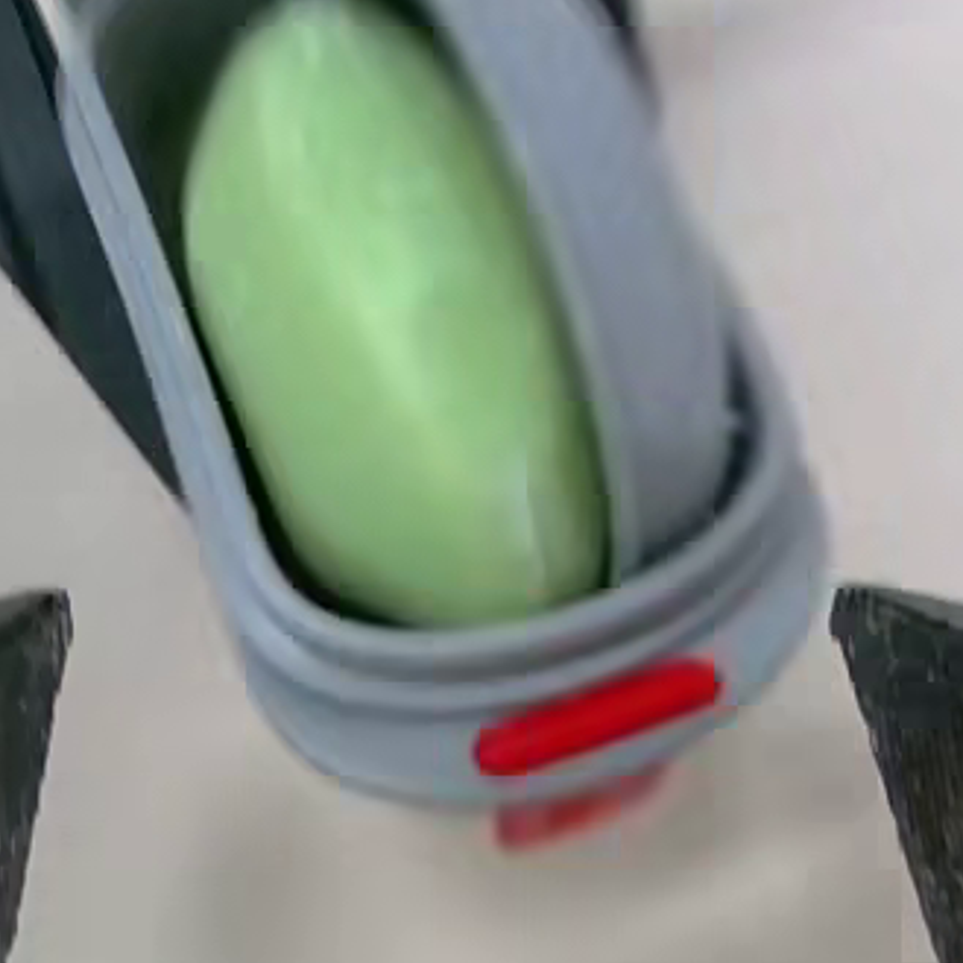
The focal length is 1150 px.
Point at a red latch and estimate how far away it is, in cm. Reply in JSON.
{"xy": [589, 718], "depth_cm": 8.1}
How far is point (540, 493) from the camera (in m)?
0.077
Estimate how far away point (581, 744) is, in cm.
8.1
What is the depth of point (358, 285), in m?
0.079
